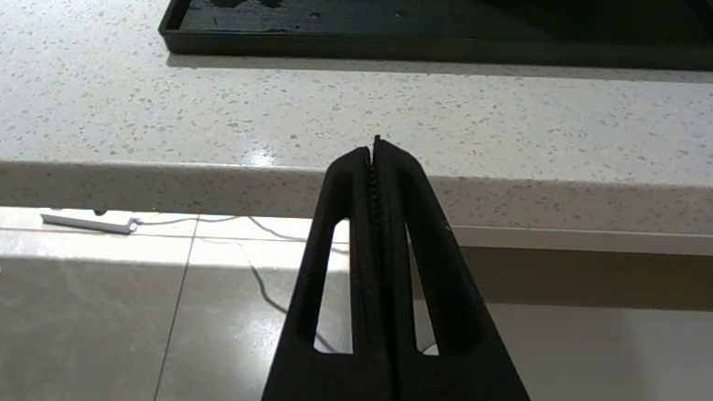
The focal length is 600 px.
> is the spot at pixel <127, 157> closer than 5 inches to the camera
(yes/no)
No
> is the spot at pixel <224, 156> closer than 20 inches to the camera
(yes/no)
Yes
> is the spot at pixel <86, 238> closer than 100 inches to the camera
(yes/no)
Yes
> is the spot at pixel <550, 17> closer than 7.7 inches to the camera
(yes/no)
No
